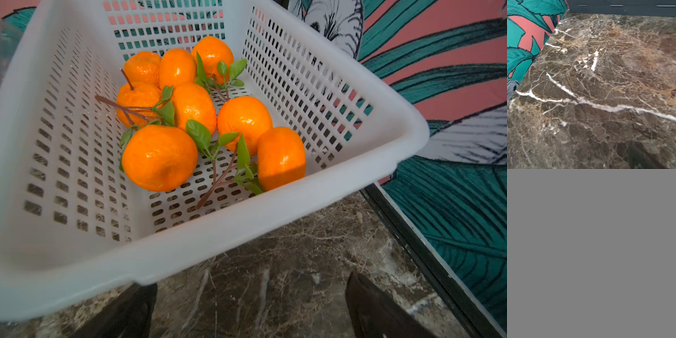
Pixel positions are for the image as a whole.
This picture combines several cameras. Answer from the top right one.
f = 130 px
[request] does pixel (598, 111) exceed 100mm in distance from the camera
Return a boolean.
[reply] true
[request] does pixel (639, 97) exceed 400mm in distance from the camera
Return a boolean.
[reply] false
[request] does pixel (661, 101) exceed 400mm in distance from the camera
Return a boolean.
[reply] false
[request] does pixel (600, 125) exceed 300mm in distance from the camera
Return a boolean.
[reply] false
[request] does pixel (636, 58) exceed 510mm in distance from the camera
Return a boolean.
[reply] false
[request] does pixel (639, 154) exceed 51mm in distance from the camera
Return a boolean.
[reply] true
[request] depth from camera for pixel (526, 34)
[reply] about 293mm
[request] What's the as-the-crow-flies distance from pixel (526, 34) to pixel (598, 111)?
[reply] about 253mm
